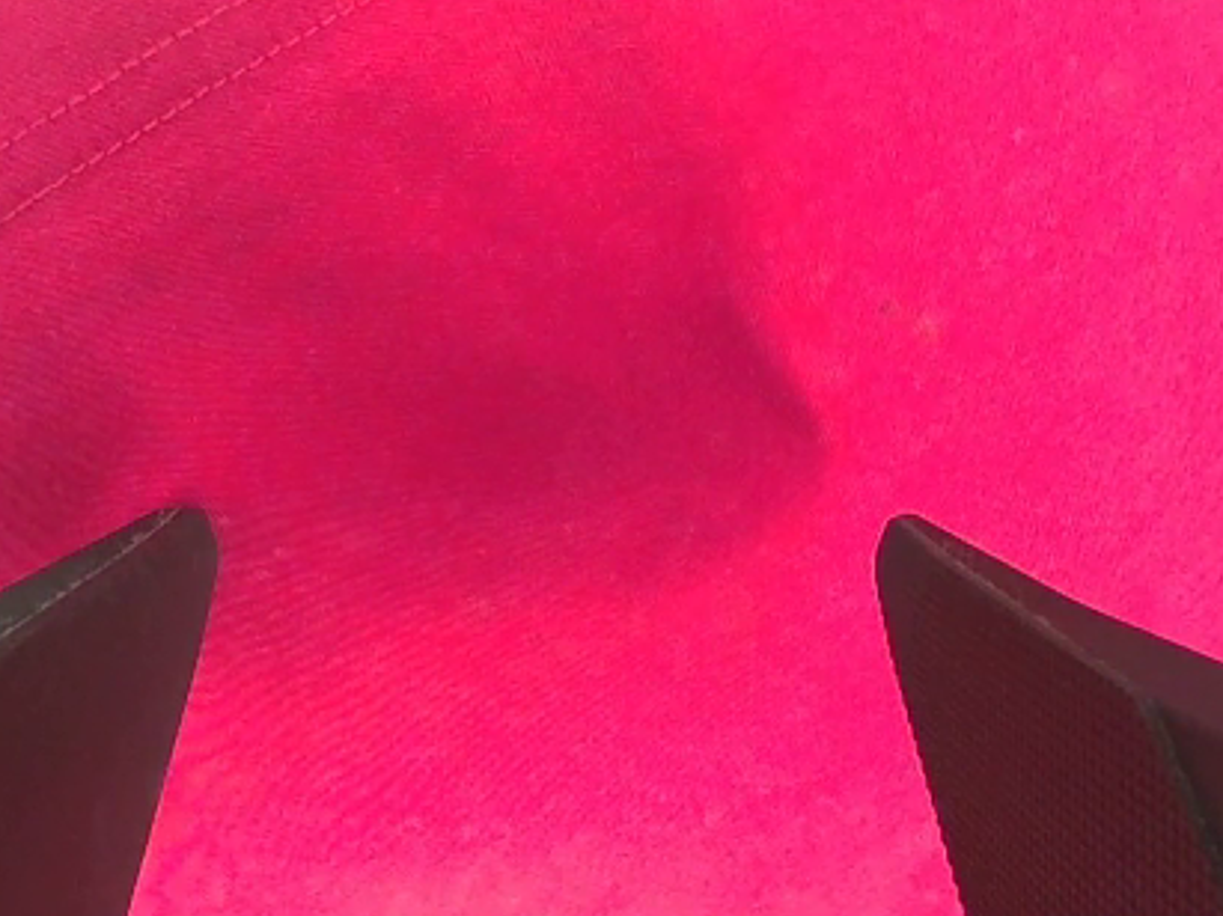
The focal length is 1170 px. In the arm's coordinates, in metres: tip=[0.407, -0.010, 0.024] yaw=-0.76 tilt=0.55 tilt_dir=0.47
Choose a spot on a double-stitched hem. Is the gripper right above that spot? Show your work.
Double-stitched hem: pixel (162, 120)
Spot straight below the gripper: (524, 517)
Offset right in the image ≈ -0.040 m
Offset up in the image ≈ 0.053 m
Image right, in the arm's axes = (cos(yaw), sin(yaw)) = (cos(-0.76), sin(-0.76)) = (0.725, -0.689)
Image up, in the arm's axes = (-sin(yaw), cos(yaw)) = (0.689, 0.725)
Move = offset right * image right + offset up * image up = -0.040 * (0.725, -0.689) + 0.053 * (0.689, 0.725) = (0.008, 0.066) m
Target = tip + move = (0.407, -0.010) + (0.008, 0.066) = (0.415, 0.056) m
Distance to move = sqrt(0.008^2 + 0.066^2) = 0.066 m
Lined up (within 0.02 m)? 0.066 >= 0.02, so no
